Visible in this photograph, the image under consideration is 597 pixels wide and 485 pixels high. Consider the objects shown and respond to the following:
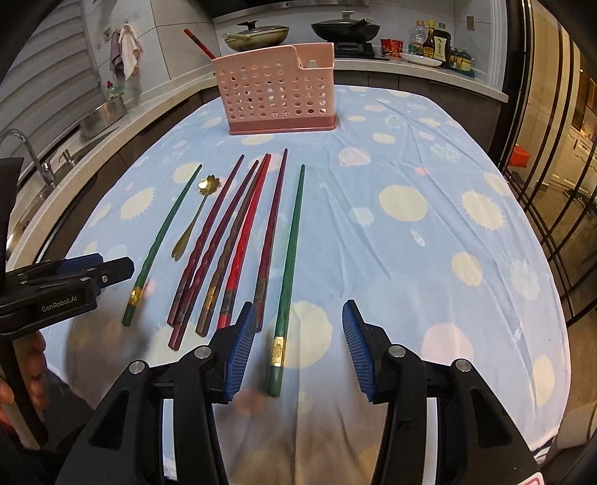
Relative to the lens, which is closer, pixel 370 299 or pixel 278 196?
pixel 370 299

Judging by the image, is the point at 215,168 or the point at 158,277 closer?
the point at 158,277

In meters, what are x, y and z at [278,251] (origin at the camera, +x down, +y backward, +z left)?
(0.000, -0.191, 0.017)

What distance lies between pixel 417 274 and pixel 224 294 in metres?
0.150

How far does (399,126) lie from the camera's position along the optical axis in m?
0.328

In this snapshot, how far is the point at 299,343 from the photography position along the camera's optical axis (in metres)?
0.143

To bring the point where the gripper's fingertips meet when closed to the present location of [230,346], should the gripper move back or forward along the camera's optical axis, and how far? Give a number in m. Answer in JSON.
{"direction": "back", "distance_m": 0.047}

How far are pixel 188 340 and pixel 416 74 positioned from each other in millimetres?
981

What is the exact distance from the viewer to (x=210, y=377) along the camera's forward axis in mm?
68

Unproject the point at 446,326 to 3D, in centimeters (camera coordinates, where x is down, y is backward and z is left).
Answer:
(5.4, -13.5, -10.5)

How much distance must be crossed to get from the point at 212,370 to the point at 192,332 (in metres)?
0.096

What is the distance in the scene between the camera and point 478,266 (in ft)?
0.523

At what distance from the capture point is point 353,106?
39.4 centimetres

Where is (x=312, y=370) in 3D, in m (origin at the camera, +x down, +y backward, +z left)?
(0.075, -0.131, -0.008)

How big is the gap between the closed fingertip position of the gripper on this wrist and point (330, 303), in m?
0.035

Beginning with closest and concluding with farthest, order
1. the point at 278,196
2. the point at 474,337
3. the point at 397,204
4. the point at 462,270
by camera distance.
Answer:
the point at 474,337
the point at 462,270
the point at 397,204
the point at 278,196

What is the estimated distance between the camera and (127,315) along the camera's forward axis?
6.37 inches

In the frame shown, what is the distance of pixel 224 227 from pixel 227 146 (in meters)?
0.186

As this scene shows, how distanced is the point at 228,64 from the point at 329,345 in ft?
1.242

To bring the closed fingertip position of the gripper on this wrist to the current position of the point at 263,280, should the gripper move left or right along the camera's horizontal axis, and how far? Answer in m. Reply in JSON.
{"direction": "left", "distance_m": 0.029}

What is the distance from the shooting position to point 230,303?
162mm

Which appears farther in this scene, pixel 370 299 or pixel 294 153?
pixel 294 153

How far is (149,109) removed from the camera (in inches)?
20.59

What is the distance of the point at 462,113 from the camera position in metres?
0.654

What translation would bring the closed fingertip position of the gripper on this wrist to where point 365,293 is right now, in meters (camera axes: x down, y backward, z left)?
(-0.006, -0.031, -0.046)

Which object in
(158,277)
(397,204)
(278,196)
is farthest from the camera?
(278,196)

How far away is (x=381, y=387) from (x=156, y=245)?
23.7cm
